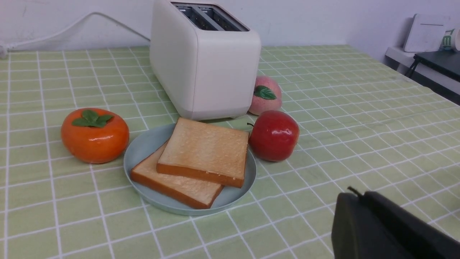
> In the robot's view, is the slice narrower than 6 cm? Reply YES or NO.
NO.
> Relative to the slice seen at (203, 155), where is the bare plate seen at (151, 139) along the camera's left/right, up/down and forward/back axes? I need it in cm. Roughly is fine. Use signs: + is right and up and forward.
-8, 2, 4
